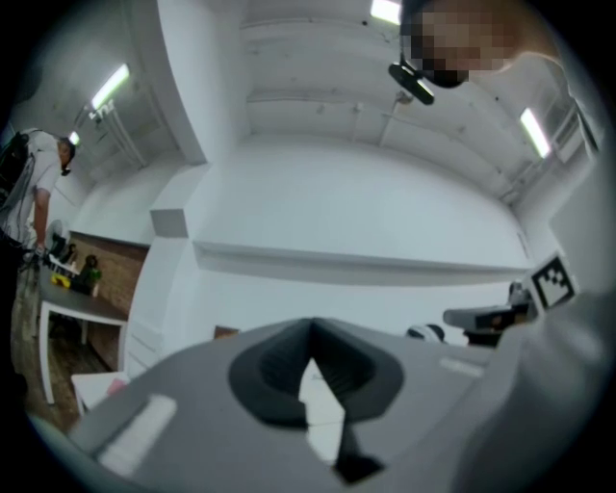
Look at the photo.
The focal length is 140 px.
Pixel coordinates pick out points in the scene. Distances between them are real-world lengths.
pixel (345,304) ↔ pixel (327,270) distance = 10.1in
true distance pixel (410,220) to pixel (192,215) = 64.5in
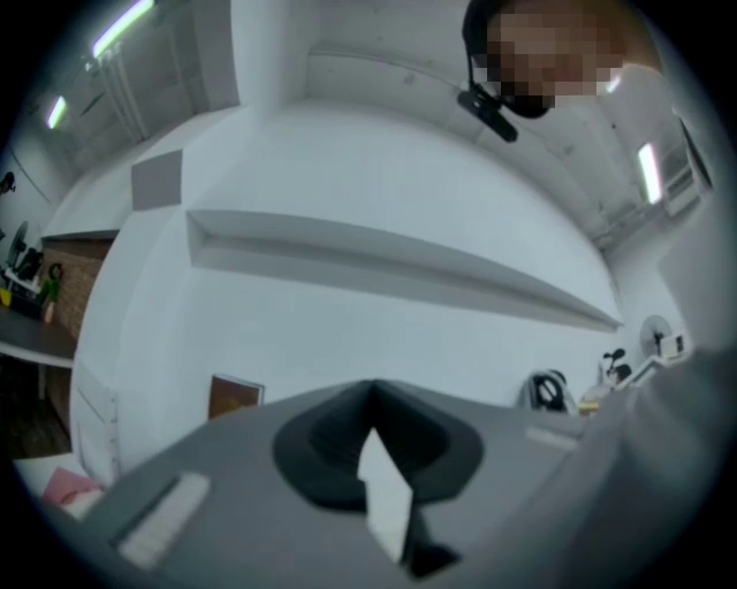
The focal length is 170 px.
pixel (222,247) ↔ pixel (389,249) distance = 26.3in
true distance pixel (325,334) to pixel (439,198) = 28.0in
